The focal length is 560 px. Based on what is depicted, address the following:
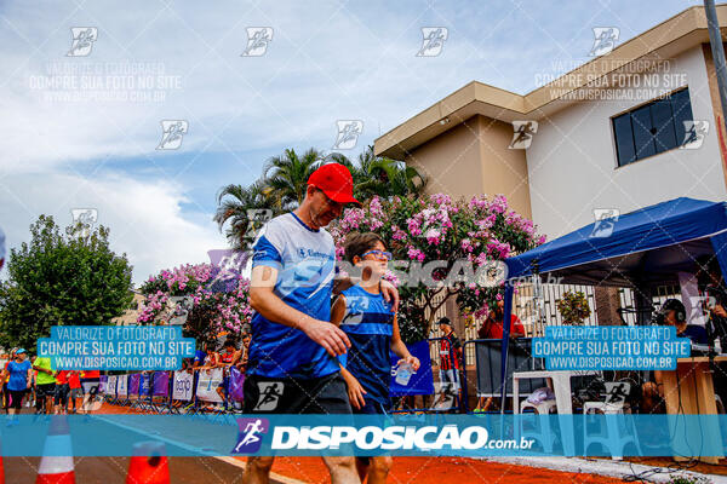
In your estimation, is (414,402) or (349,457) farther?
(414,402)

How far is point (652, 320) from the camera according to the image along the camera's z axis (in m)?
8.59

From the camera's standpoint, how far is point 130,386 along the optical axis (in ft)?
59.9

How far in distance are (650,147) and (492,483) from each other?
12316 millimetres

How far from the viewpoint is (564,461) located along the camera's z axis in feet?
19.6

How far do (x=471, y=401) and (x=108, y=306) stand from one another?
2355 cm

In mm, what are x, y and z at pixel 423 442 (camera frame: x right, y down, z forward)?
(682, 2282, 6367)

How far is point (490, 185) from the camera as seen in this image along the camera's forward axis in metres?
17.6

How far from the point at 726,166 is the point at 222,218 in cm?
2005

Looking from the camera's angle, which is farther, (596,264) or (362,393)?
(596,264)

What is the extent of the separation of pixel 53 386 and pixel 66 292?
52.8ft

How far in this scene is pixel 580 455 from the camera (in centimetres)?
635

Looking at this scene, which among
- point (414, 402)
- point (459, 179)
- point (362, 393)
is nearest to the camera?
point (362, 393)

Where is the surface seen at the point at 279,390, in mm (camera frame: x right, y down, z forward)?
(-418, 736, 2775)

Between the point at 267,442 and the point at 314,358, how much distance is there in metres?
0.45

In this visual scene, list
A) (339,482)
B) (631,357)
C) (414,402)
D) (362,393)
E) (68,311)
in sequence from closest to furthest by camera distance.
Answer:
(339,482), (362,393), (631,357), (414,402), (68,311)

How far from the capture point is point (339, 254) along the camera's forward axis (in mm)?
11695

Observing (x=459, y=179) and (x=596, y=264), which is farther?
(x=459, y=179)

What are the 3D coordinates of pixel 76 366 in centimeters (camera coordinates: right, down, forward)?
(-732, 317, 1429)

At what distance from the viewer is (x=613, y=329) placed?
260 inches

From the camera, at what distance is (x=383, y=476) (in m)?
3.48

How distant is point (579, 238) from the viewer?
7020 mm

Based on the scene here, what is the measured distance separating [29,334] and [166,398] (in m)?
16.0
